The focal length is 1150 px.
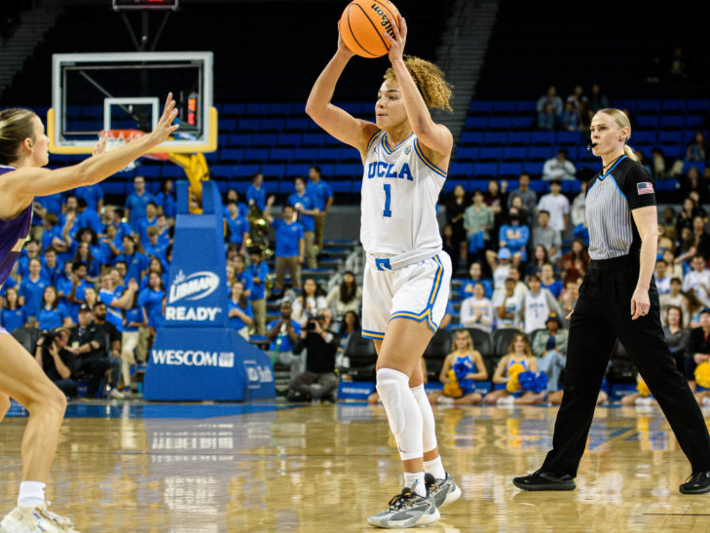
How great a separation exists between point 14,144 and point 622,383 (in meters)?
11.2

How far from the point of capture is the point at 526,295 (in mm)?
15604

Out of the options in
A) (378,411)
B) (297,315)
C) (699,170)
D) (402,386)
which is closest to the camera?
(402,386)

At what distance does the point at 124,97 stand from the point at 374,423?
241 inches

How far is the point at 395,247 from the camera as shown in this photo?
17.6 ft

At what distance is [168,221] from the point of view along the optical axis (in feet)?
60.0

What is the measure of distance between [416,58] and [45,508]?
107 inches

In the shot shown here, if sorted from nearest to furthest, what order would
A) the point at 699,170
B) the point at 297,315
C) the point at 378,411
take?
the point at 378,411 → the point at 297,315 → the point at 699,170

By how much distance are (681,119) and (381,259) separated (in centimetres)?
1844

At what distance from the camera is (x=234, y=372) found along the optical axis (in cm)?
1384

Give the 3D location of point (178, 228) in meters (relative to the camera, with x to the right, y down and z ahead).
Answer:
(-2.16, -0.47, 14.15)

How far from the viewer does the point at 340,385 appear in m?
15.2

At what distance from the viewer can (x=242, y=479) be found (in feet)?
21.4

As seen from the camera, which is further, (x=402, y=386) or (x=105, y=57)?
(x=105, y=57)

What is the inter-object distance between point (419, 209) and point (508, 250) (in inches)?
480

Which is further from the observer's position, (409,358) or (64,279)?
(64,279)

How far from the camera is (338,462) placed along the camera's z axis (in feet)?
24.3

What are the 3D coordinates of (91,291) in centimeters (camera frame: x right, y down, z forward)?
(-365, 35, 1595)

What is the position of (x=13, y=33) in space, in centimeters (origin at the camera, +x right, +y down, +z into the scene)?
(-869, -591, 2929)

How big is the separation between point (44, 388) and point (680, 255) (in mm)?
13335

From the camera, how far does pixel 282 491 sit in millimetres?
6025

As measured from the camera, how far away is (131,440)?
8.85 m

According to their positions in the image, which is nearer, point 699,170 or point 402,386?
point 402,386
